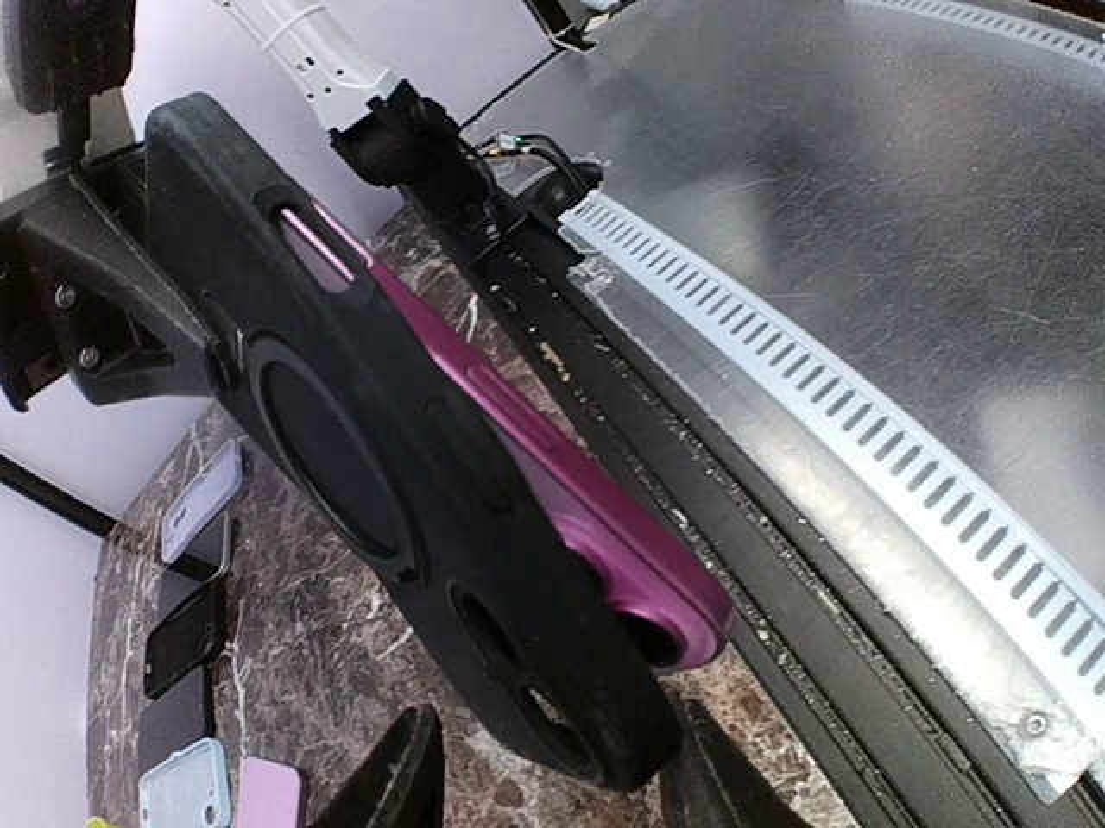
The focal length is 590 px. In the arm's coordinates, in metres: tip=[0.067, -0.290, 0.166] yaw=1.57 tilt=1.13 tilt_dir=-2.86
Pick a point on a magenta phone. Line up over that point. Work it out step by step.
Magenta phone: pixel (605, 549)
Where the gripper would land: (552, 729)
Gap right in the image ≈ 0.018 m
Gap up in the image ≈ 0.025 m
Image right, in the arm's axes = (cos(yaw), sin(yaw)) = (cos(1.57), sin(1.57)) = (0.001, 1.000)
Image up, in the arm's axes = (-sin(yaw), cos(yaw)) = (-1.000, 0.001)
Move = gap right · image right + gap up · image up = 0.018 · (0.001, 1.000) + 0.025 · (-1.000, 0.001) = (-0.025, 0.018) m
Target = tip + move = (0.067, -0.290) + (-0.025, 0.018) = (0.042, -0.272) m
Distance to move = √((-0.025)² + 0.018²) = 0.031 m
Lined up before the move (within 0.02 m)? 0.031 ≥ 0.02, so no
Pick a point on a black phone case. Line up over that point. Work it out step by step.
Black phone case: pixel (347, 449)
Where the gripper would land: (552, 729)
Gap right in the image ≈ -0.019 m
Gap up in the image ≈ 0.044 m
Image right, in the arm's axes = (cos(yaw), sin(yaw)) = (cos(1.57), sin(1.57)) = (0.001, 1.000)
Image up, in the arm's axes = (-sin(yaw), cos(yaw)) = (-1.000, 0.001)
Move = gap right · image right + gap up · image up = -0.019 · (0.001, 1.000) + 0.044 · (-1.000, 0.001) = (-0.044, -0.019) m
Target = tip + move = (0.067, -0.290) + (-0.044, -0.019) = (0.023, -0.309) m
Distance to move = √((-0.044)² + (-0.019)²) = 0.048 m
Lined up before the move (within 0.02 m)? 0.048 ≥ 0.02, so no
